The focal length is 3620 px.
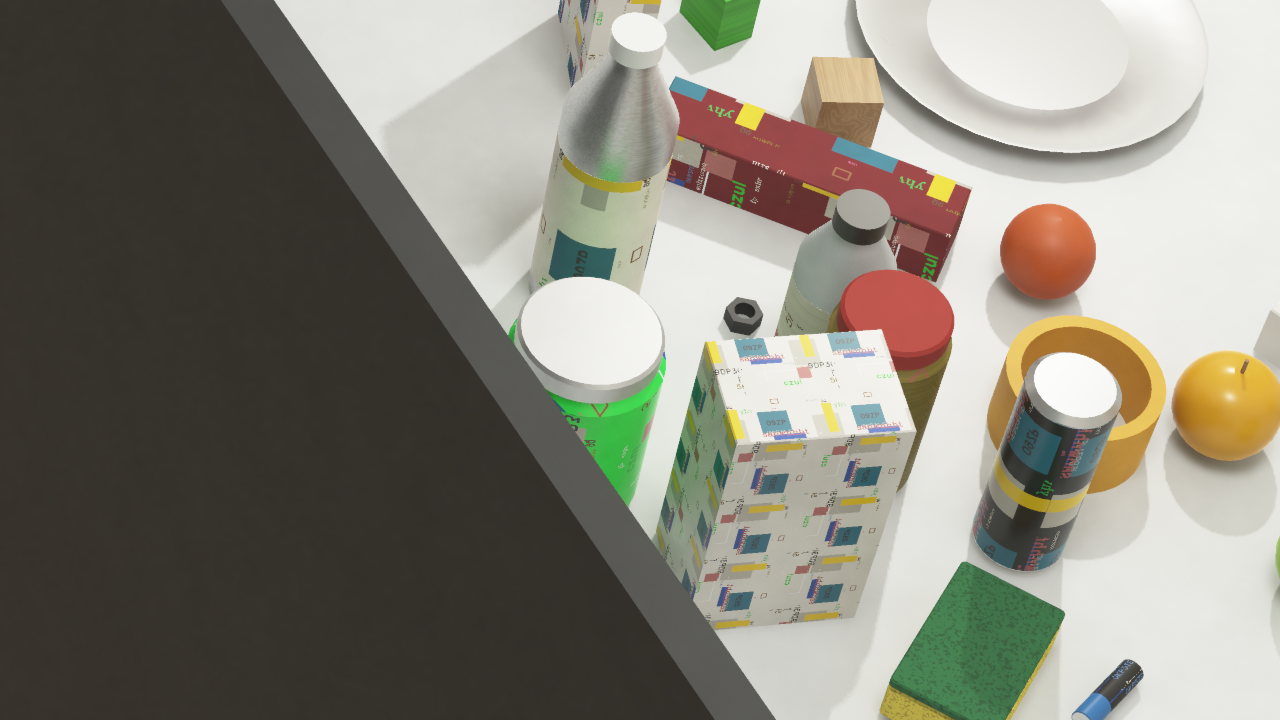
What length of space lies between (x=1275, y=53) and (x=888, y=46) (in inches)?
10.41

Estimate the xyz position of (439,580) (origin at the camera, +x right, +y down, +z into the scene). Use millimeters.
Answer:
(-80, 88, 1444)

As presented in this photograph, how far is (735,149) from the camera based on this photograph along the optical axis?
84.25 inches

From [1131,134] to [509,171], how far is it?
0.391 m

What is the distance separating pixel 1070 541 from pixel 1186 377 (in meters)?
0.121

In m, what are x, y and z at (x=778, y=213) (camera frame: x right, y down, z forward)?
(0.082, -0.087, 2.157)

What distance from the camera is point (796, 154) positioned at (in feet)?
7.038

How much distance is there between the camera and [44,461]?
6.095 feet

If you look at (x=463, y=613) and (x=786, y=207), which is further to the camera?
(x=786, y=207)

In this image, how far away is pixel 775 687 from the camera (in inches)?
76.29

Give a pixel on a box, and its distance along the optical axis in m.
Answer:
[785,476], 1.862 m

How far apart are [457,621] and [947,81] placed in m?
0.899

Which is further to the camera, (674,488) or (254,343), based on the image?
(674,488)

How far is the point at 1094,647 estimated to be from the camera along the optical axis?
199.0 centimetres

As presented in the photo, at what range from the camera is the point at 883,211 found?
1982 mm

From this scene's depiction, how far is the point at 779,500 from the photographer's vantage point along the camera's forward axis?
1.877 metres

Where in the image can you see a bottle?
(609, 164)

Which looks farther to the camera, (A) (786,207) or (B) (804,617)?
(A) (786,207)

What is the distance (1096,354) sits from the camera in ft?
6.869
